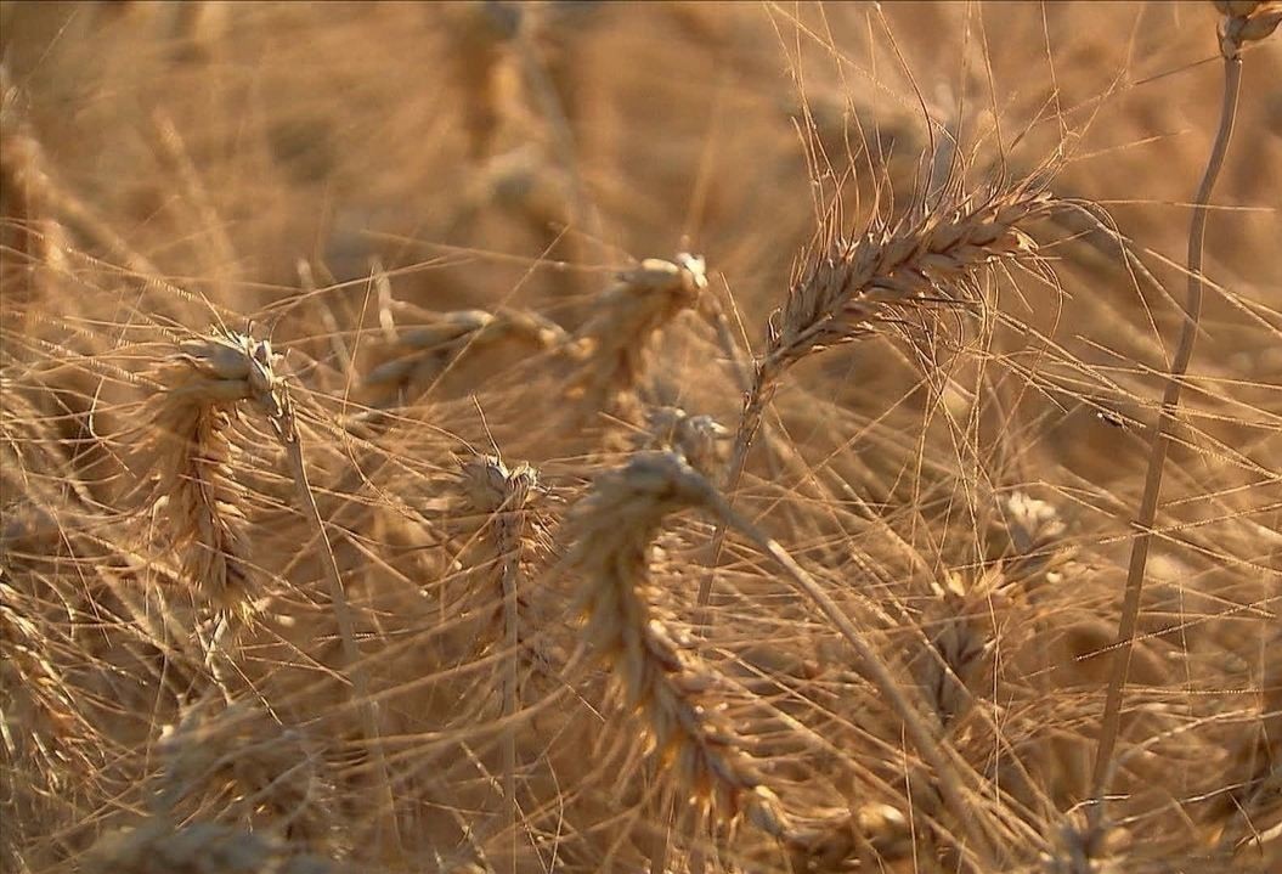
distance from the curved wheat stem at (x=884, y=289) to the wheat stem at (x=1163, y=435) (inches): 3.1
camera depth of the wheat stem at (x=1163, y=435) (inches): 21.9
the bent wheat stalk at (x=270, y=395) z-depth (inches): 21.3
d(the bent wheat stalk at (x=270, y=395), pixel (x=184, y=501)) (inches): 2.0
